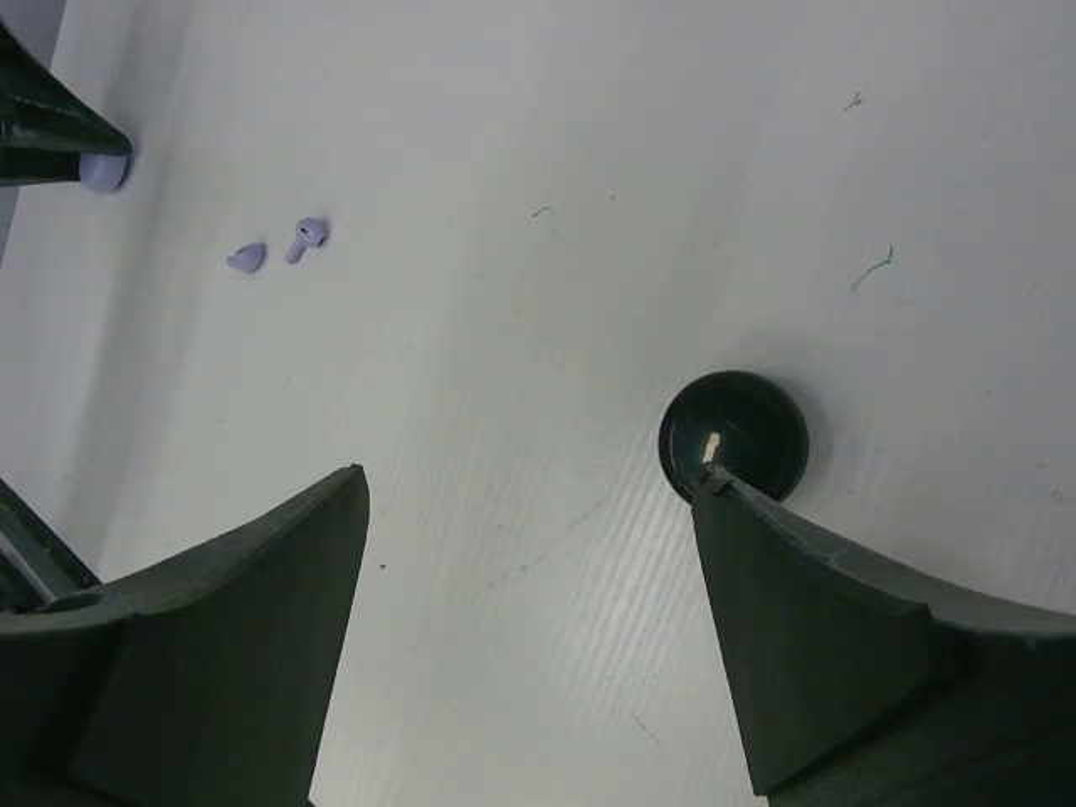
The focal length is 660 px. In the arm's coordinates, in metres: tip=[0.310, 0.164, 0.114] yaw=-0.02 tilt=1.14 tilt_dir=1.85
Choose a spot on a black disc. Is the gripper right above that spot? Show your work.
Black disc: pixel (730, 419)
Going straight down, the gripper lands at: (670, 490)
Error right in the picture: about 0.022 m
Error up in the picture: about 0.022 m
Picture right, in the arm's axes = (cos(yaw), sin(yaw)) = (cos(-0.02), sin(-0.02)) = (1.000, -0.020)
Picture up, in the arm's axes = (-sin(yaw), cos(yaw)) = (0.020, 1.000)
Move = error right * picture right + error up * picture up = 0.022 * (1.000, -0.020) + 0.022 * (0.020, 1.000) = (0.022, 0.022) m
Goal = tip + move = (0.310, 0.164) + (0.022, 0.022) = (0.332, 0.186) m
Distance to move = sqrt(0.022^2 + 0.022^2) = 0.031 m
Lined up (within 0.02 m)? 0.031 >= 0.02, so no
